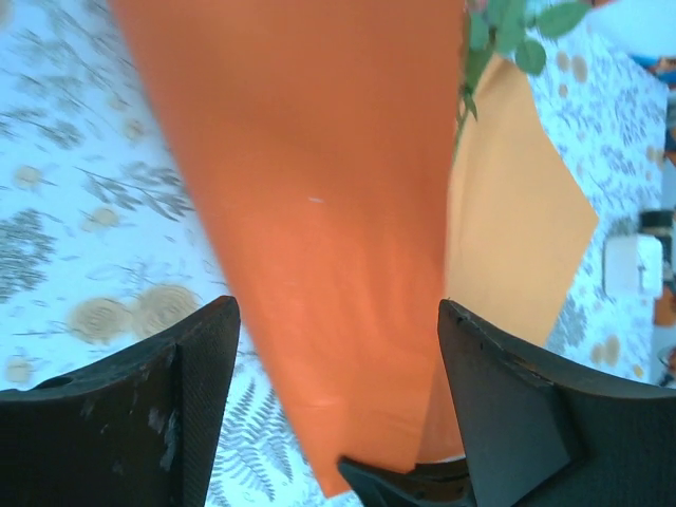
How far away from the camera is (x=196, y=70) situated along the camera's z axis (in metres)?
0.269

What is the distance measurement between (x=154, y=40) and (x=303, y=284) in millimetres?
192

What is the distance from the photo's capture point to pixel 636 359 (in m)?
0.631

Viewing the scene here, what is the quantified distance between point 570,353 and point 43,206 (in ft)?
1.942

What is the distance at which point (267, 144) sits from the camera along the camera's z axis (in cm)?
28.4

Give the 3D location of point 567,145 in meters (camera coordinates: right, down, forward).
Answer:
(0.309, -0.144, 0.541)

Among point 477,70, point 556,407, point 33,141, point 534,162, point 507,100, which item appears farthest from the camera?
point 534,162

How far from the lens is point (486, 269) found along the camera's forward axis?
0.457 metres

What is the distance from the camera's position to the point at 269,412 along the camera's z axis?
0.328 metres

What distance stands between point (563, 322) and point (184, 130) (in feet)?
1.654

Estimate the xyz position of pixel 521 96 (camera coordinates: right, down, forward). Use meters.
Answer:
(0.222, -0.187, 0.487)

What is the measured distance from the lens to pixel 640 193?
64.2 centimetres

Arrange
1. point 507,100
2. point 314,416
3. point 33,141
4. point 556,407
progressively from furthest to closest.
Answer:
1. point 507,100
2. point 314,416
3. point 33,141
4. point 556,407

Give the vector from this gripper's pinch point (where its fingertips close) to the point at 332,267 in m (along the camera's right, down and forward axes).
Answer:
(-0.003, -0.009, 0.161)

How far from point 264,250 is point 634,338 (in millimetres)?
623

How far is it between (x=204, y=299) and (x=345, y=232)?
115 millimetres

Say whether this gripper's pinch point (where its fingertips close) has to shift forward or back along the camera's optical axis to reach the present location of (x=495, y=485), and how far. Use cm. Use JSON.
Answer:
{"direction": "back", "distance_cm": 5.5}

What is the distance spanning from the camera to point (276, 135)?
0.284 meters

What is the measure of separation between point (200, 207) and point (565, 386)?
10.51 inches

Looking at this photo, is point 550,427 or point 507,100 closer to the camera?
point 550,427

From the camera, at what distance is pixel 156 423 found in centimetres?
8.4

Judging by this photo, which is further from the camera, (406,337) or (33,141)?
(406,337)

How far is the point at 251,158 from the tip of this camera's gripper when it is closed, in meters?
0.170

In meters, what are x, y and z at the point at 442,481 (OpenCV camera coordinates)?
(0.074, 0.156, 0.282)

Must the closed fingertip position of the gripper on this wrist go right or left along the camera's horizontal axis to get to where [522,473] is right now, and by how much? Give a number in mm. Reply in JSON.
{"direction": "right", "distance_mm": 36}

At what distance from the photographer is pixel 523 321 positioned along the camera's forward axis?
490mm
